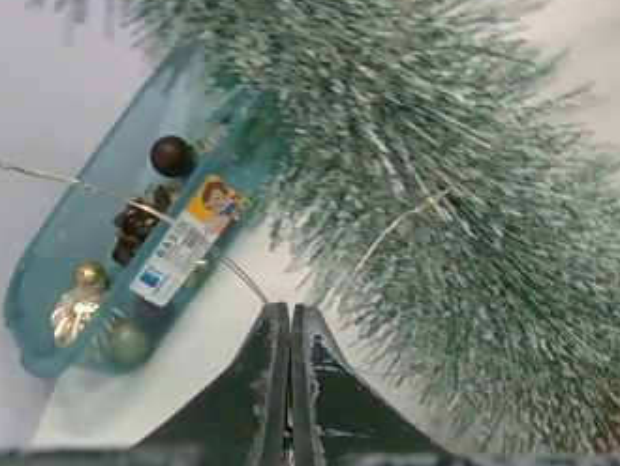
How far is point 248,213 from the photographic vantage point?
699 mm

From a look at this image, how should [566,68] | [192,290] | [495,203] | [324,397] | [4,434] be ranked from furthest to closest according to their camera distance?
[4,434], [192,290], [566,68], [495,203], [324,397]

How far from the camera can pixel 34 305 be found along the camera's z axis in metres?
0.793

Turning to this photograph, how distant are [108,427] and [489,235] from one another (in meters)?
0.533

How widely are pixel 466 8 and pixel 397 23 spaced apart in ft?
0.097

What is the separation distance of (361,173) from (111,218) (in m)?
0.664

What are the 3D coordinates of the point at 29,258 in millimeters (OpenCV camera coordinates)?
(-316, 29, 820)

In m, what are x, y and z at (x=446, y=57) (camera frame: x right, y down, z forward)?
(0.041, -0.053, 0.223)

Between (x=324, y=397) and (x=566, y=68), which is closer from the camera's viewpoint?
(x=324, y=397)

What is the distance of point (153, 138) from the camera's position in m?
0.842

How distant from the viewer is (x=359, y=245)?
10.05 inches

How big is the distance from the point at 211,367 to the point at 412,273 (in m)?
0.395

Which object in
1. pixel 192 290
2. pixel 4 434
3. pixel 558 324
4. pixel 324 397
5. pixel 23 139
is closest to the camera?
pixel 324 397

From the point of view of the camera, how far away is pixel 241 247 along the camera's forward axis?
0.688m

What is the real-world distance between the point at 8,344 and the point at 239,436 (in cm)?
78.5

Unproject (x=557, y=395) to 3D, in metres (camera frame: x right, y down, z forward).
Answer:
(0.106, 0.070, 0.315)

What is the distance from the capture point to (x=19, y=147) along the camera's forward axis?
2.742ft

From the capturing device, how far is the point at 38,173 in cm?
83.6

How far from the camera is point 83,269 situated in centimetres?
82.4

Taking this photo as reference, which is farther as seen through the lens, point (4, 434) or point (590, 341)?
point (4, 434)

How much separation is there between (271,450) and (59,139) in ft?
2.822

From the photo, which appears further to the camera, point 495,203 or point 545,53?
point 545,53

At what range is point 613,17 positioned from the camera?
1.697ft
